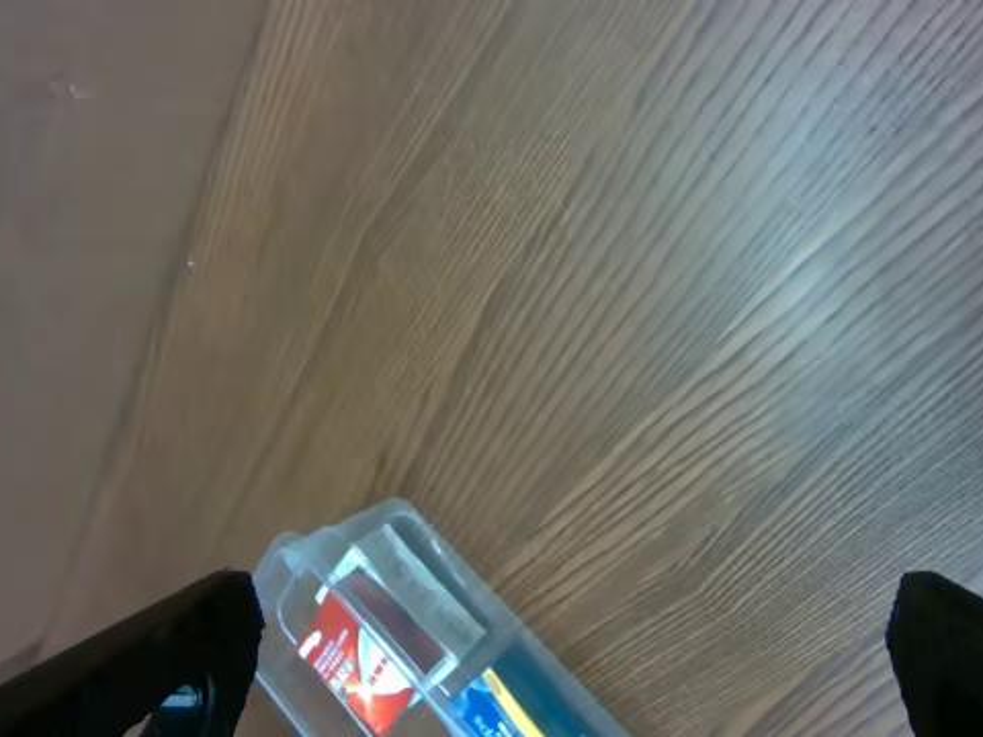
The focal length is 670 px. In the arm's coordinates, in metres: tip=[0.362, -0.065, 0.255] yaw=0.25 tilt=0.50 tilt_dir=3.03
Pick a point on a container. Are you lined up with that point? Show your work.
Container: at (396, 637)
Going straight down, the gripper lands at: (818, 314)
Offset right in the picture: about -0.230 m
Offset up in the picture: about -0.223 m
Picture right, in the arm's axes = (cos(yaw), sin(yaw)) = (cos(0.25), sin(0.25)) = (0.969, 0.247)
Picture up, in the arm's axes = (-sin(yaw), cos(yaw)) = (-0.247, 0.969)
Move = offset right * picture right + offset up * picture up = -0.230 * (0.969, 0.247) + (-0.223) * (-0.247, 0.969) = (-0.168, -0.273) m
Target = tip + move = (0.362, -0.065) + (-0.168, -0.273) = (0.194, -0.338) m
Length of the move = sqrt((-0.168)^2 + (-0.273)^2) = 0.321 m
Lined up (within 0.02 m)? 0.321 >= 0.02, so no
